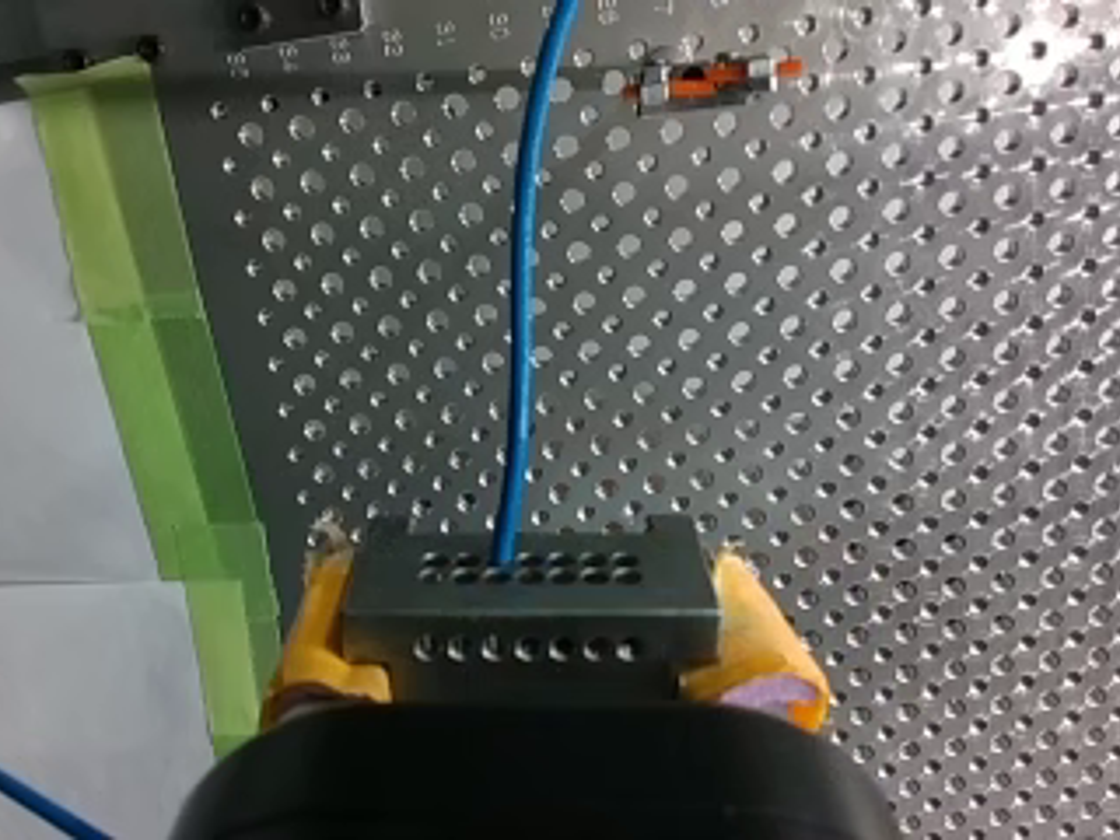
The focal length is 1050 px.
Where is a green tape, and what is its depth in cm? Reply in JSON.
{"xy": [96, 117], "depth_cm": 41.0}
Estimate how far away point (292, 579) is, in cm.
47.2
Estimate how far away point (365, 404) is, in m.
0.441
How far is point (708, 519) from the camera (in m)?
0.454
